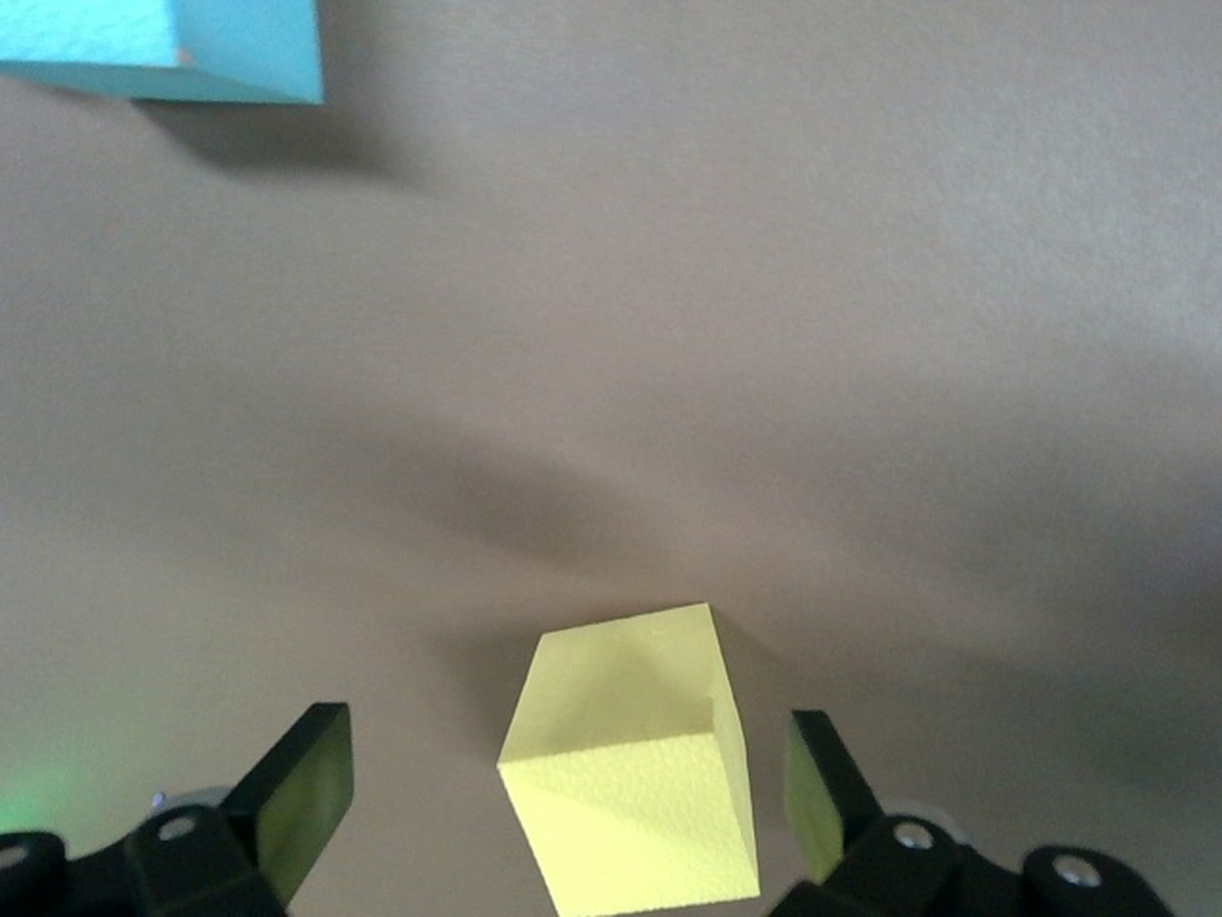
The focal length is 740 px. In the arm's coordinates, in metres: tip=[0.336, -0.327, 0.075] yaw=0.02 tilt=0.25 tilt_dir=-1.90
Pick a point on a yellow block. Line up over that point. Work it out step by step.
Yellow block: at (621, 765)
Where the gripper would land: (607, 572)
Gap right in the picture ≈ 0.010 m
Gap up in the picture ≈ -0.024 m
Picture right, in the arm's axes = (cos(yaw), sin(yaw)) = (cos(0.02), sin(0.02)) = (1.000, 0.020)
Picture up, in the arm's axes = (-sin(yaw), cos(yaw)) = (-0.020, 1.000)
Move = gap right × picture right + gap up × picture up = 0.010 × (1.000, 0.020) + (-0.024) × (-0.020, 1.000) = (0.010, -0.024) m
Target = tip + move = (0.336, -0.327) + (0.010, -0.024) = (0.346, -0.351) m
Length of the move = √(0.010² + (-0.024)²) = 0.026 m
Lined up before moving (within 0.02 m)? 0.026 ≥ 0.02, so no
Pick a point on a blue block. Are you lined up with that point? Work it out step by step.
Blue block: at (138, 48)
Where the gripper would land: (607, 572)
Gap right in the picture ≈ -0.084 m
Gap up in the picture ≈ 0.146 m
Picture right, in the arm's axes = (cos(yaw), sin(yaw)) = (cos(0.02), sin(0.02)) = (1.000, 0.020)
Picture up, in the arm's axes = (-sin(yaw), cos(yaw)) = (-0.020, 1.000)
Move = gap right × picture right + gap up × picture up = -0.084 × (1.000, 0.020) + 0.146 × (-0.020, 1.000) = (-0.087, 0.144) m
Target = tip + move = (0.336, -0.327) + (-0.087, 0.144) = (0.249, -0.183) m
Length of the move = √((-0.087)² + 0.144²) = 0.168 m
Lined up (within 0.02 m)? 0.168 ≥ 0.02, so no
